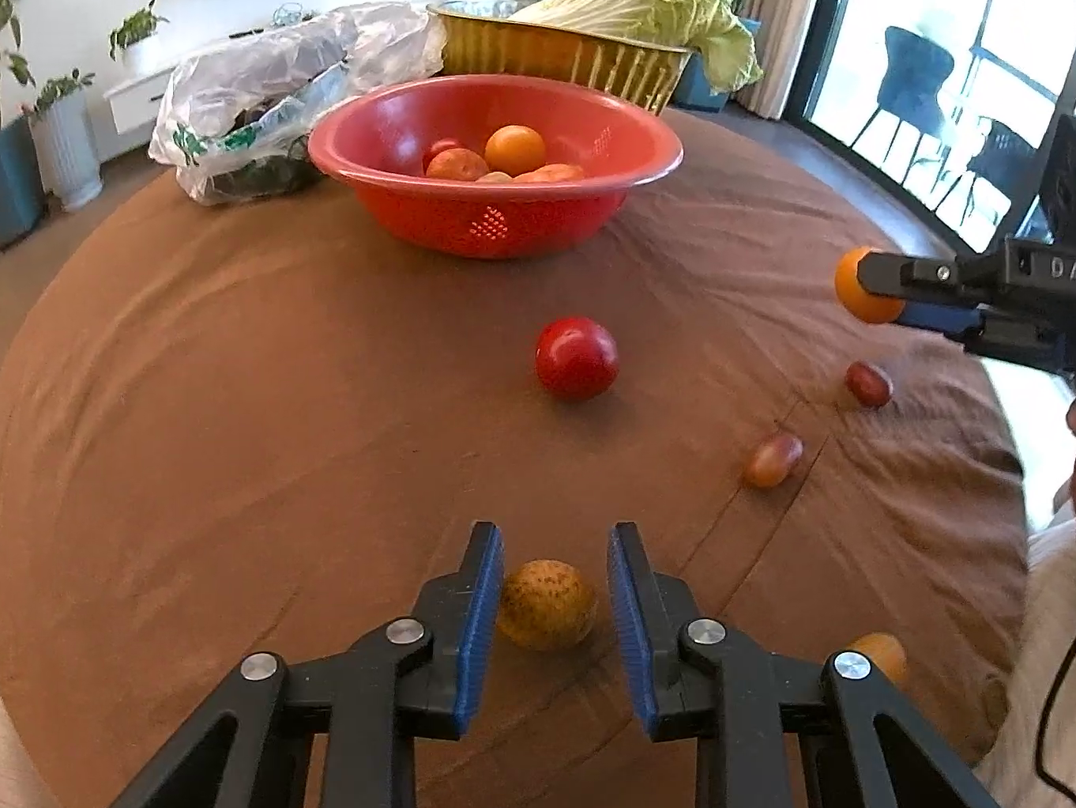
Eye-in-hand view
lens-to-gold basket seen at (483, 42) distance: 11 inches
the red tomato seen at (575, 360) grip opening: 1 inch
